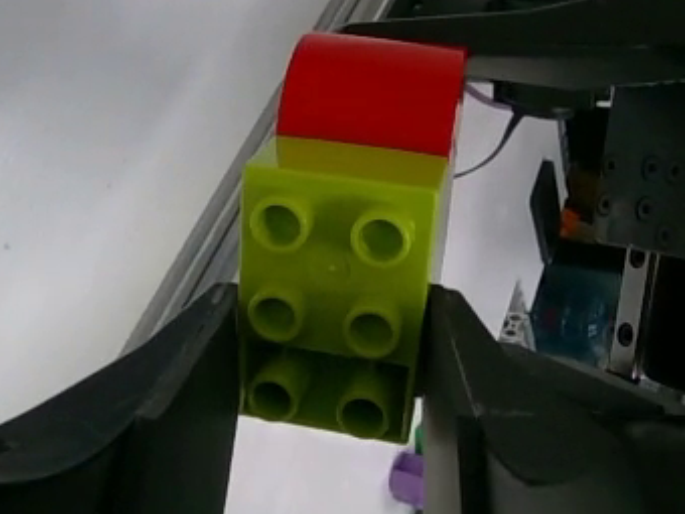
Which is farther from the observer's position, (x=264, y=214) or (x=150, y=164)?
(x=150, y=164)

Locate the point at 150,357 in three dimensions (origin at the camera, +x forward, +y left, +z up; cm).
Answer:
(10.7, 2.6, -1.3)

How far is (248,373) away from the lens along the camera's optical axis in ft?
0.468

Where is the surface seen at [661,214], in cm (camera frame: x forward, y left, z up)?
(18.2, -7.4, 1.0)

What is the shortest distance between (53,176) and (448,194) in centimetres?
21.7

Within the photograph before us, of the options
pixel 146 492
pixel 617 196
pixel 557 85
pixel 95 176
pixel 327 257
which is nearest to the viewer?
pixel 146 492

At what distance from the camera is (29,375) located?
32.4cm

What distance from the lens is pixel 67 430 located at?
82 millimetres

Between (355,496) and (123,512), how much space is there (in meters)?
0.589

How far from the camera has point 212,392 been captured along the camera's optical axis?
11.6 cm

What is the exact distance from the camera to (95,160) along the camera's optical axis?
1.102 feet

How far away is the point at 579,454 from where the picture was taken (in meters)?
0.075

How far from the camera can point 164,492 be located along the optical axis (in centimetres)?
9.0

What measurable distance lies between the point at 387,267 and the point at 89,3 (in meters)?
0.243

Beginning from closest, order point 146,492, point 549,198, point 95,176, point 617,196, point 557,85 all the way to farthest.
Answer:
1. point 146,492
2. point 557,85
3. point 617,196
4. point 95,176
5. point 549,198

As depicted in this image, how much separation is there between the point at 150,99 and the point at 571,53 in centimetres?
24.8

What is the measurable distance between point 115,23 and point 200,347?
0.258 m

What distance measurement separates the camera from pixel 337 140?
143 millimetres

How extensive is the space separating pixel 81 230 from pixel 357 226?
23.8cm

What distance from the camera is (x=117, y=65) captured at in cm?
33.7

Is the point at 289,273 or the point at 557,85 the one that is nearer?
the point at 289,273

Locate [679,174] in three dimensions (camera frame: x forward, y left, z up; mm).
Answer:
(177, -76, 19)

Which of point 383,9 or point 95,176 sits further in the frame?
point 383,9
